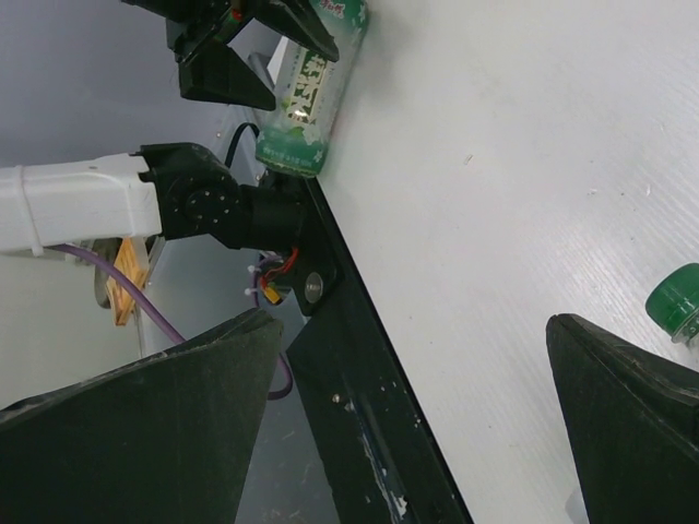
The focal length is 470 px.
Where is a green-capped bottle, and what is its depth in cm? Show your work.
Pixel: (293, 142)
Edge pixels: (279, 73), (342, 92)
Apparent size = sqrt((342 - 279)^2 + (92 - 73)^2) = 66 px
Physical size: about 6.0 cm
Depth = focal length * physical size / apparent size = 470 * 6.0 / 66 = 42.7 cm
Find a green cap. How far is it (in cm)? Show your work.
Pixel: (691, 286)
Edge pixels: (667, 276), (696, 310)
Apparent size = sqrt((696 - 667)^2 + (310 - 276)^2) = 45 px
Physical size: about 1.8 cm
Depth = focal length * physical size / apparent size = 470 * 1.8 / 45 = 18.8 cm
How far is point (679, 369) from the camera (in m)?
0.094
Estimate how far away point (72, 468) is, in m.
0.061
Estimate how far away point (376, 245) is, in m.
0.409
